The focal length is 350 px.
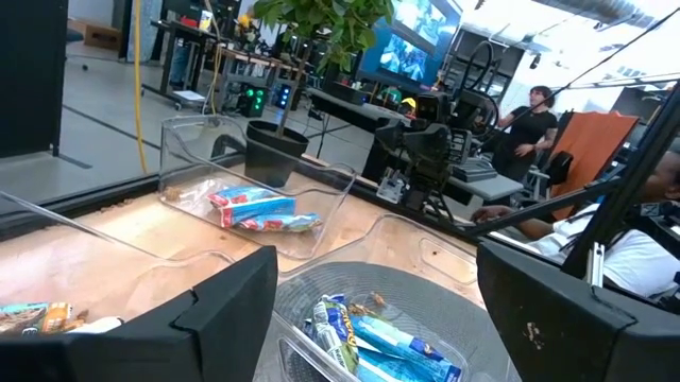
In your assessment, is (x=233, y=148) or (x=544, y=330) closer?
(x=544, y=330)

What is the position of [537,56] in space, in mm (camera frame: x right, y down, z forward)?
(2726, -1934, 4779)

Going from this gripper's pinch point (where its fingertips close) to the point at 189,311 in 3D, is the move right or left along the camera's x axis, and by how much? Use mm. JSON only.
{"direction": "left", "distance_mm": 39}

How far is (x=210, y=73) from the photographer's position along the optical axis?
16.310ft

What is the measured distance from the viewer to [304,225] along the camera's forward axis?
50.6 cm

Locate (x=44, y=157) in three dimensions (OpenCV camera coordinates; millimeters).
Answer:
(-1939, -240, 2207)

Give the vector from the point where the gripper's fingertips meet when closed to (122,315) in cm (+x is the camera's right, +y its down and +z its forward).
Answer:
(-19.0, 8.0, 16.8)

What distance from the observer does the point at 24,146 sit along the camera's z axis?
206.4 centimetres

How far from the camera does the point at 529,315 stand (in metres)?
0.080

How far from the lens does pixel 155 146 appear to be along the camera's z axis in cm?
301.6

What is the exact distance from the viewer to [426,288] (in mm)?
490

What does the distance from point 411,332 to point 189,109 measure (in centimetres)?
480.0

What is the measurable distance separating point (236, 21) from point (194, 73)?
934mm

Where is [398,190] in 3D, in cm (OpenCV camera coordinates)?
(13.2, -0.9, 81.0)

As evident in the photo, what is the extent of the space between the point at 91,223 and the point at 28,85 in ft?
7.406

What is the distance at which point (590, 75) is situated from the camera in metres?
4.769

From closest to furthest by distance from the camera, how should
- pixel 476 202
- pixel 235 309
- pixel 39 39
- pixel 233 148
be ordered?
pixel 235 309
pixel 233 148
pixel 476 202
pixel 39 39

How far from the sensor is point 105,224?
381mm

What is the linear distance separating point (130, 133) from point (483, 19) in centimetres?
466.3

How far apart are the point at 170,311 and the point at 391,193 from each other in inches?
29.37

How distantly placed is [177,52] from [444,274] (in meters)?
5.174

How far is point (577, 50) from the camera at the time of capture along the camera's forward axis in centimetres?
462.7

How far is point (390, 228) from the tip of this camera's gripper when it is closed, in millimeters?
561

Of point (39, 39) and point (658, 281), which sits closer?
point (658, 281)

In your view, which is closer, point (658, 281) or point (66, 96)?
point (658, 281)

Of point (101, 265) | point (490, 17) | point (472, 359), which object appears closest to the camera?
point (101, 265)

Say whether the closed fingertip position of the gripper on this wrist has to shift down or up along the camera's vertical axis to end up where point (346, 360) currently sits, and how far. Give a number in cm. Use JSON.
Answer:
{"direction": "down", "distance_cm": 10.5}
